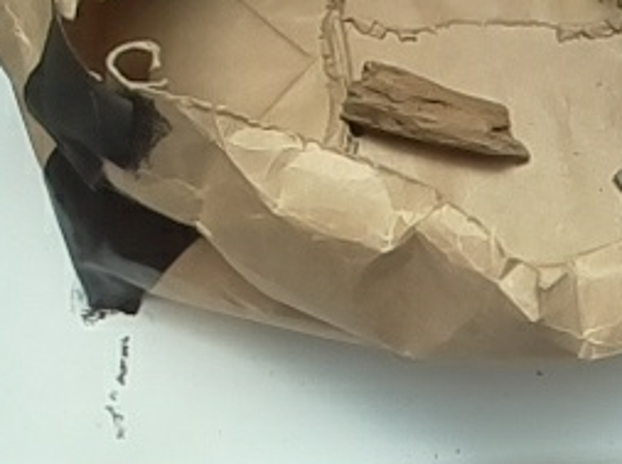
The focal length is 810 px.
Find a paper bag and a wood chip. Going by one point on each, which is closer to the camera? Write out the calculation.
Paper bag: at (372, 246), depth ≈ 18.0 cm
Wood chip: at (433, 119), depth ≈ 28.3 cm
Compare the depths: 18.0 < 28.3
Answer: paper bag
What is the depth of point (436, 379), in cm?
28.8
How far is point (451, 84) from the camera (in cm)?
29.3
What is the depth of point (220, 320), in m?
0.292
